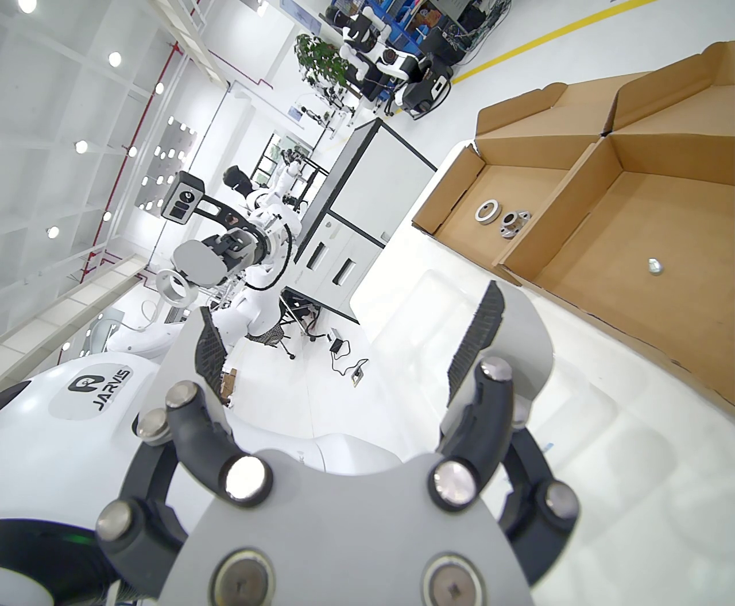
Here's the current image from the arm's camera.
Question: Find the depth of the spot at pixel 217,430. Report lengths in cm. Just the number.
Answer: 6.9

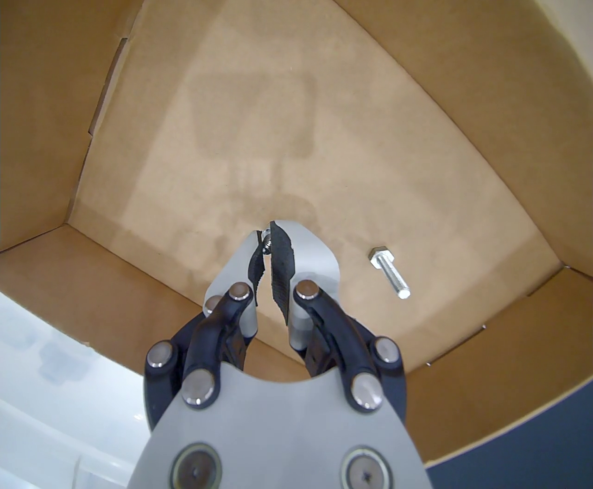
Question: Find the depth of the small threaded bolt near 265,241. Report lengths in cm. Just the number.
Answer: 12.6

